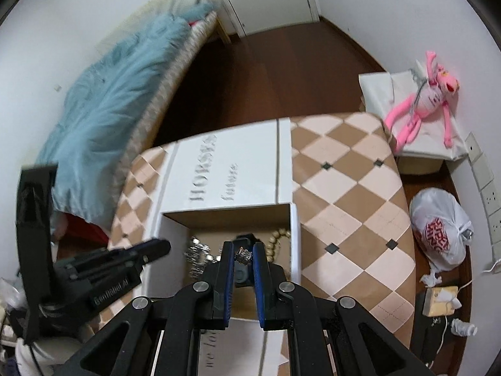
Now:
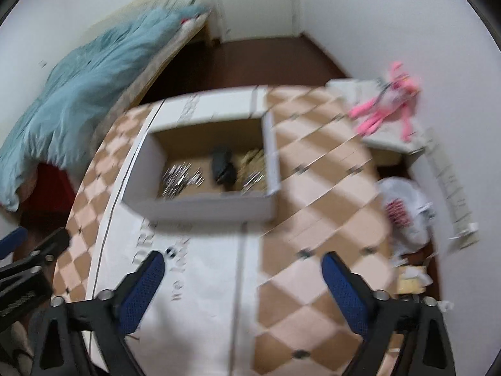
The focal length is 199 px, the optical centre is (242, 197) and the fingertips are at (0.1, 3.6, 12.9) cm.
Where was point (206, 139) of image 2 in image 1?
[226, 220]
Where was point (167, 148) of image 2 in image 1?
[186, 224]
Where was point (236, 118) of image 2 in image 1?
[259, 206]
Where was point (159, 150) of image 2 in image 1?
[176, 230]
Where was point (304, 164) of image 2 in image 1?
[335, 243]
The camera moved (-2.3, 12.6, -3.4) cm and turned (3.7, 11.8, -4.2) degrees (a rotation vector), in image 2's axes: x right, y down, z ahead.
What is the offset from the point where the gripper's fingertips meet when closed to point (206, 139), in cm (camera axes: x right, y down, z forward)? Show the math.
In image 1: (226, 220)
Lens distortion: small
With the camera's turn undone = (226, 220) rotated by (-3.7, -11.8, 4.2) degrees = (181, 232)
Parallax in y = 232 - 139 = 93 px
Pixels from centre = 232 - 197 = 35 px
Depth = (focal length · move down - pixels from centre · move ahead) / parallax = (199 · 12.6 - 35 · (-3.4)) / 93 = (2507.4 - (-119)) / 93 = 2626.4 / 93 = 28.2 cm
Right of the camera ≈ -5.4 cm
Down from the camera ≈ -8.6 cm
From the fingertips = (right, down, depth) - fingertips = (-5.4, -8.6, 28.2) - (0.1, 3.6, 12.9) = (-5.5, -12.2, 15.3) cm
If I closed now, would that point be between the fingertips? no
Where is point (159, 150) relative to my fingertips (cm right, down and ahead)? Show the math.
In image 1: (176, 230)
Lens distortion: small
With the camera's turn undone = (176, 230) rotated by (-3.7, -11.8, 4.2) degrees = (122, 240)
Parallax in y = 240 - 150 = 90 px
Pixels from centre = 240 - 197 = 43 px
Depth = (focal length · move down - pixels from centre · move ahead) / parallax = (199 · 12.6 - 43 · (-3.4)) / 90 = (2507.4 - (-146.2)) / 90 = 2653.6 / 90 = 29.5 cm
Right of the camera ≈ -13.6 cm
Down from the camera ≈ -7.6 cm
From the fingertips = (right, down, depth) - fingertips = (-13.6, -7.6, 29.5) - (0.1, 3.6, 12.9) = (-13.7, -11.2, 16.6) cm
If I closed now, would that point be between the fingertips? no
